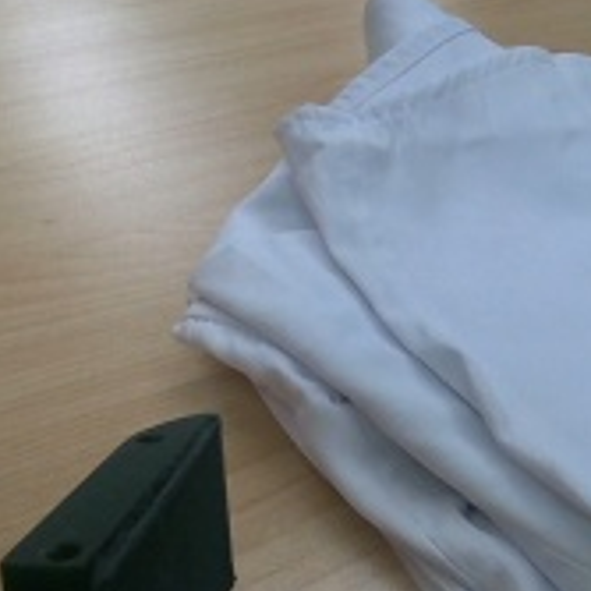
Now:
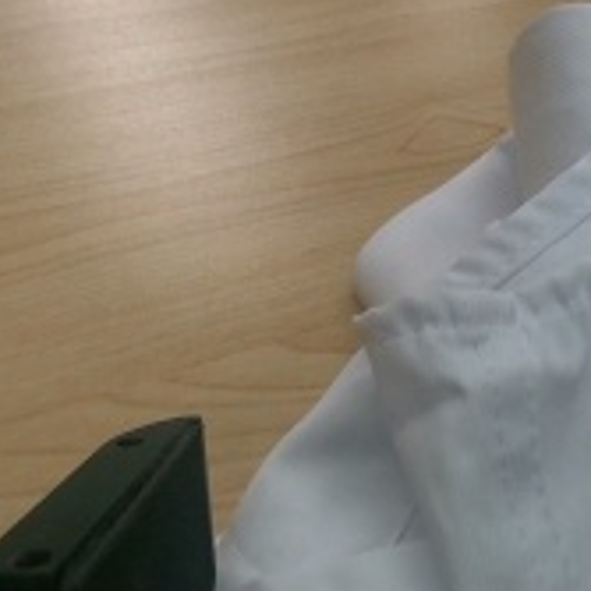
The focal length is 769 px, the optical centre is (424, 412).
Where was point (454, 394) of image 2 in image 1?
[319, 147]
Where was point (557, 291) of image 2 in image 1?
[373, 111]
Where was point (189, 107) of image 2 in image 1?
[177, 96]
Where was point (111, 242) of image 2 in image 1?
[136, 158]
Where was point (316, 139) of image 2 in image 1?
[265, 110]
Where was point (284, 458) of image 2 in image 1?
[243, 208]
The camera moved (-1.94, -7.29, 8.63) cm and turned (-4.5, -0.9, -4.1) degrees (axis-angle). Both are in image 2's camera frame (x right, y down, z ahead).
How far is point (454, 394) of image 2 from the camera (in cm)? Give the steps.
In image 1: (319, 147)
Lens distortion: small
Without the rotation = (319, 147) rotated by (4.5, 0.9, 4.1) degrees = (350, 71)
Parallax in y = 71 - 394 = -323 px
Pixels from centre = 71 - 412 = -341 px
Depth = (focal length * move down - pixels from centre * move ahead) / parallax = (769 * (-7.29) - (-341) * 8.63) / (-323) = (-5606.01 - (-2942.83)) / (-323) = -2663.18 / (-323) = 8.2 cm
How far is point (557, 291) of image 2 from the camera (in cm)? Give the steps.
In image 1: (373, 111)
Lens distortion: small
Without the rotation = (373, 111) rotated by (4.5, 0.9, 4.1) degrees = (408, 37)
Parallax in y = 37 - 291 = -254 px
Pixels from centre = 37 - 412 = -375 px
Depth = (focal length * move down - pixels from centre * move ahead) / parallax = (769 * (-7.29) - (-375) * 8.63) / (-254) = (-5606.01 - (-3236.25)) / (-254) = -2369.76 / (-254) = 9.3 cm
